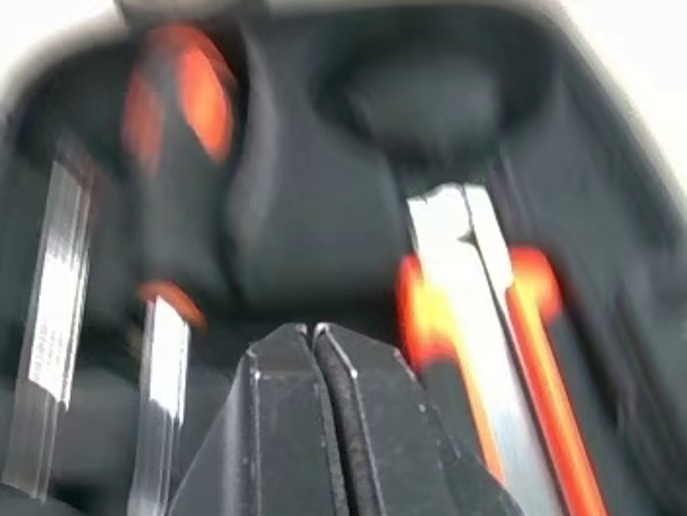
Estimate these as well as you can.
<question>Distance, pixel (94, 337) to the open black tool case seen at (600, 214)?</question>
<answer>about 10.2 cm</answer>
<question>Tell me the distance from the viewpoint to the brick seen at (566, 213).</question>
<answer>I can't see the brick here.</answer>
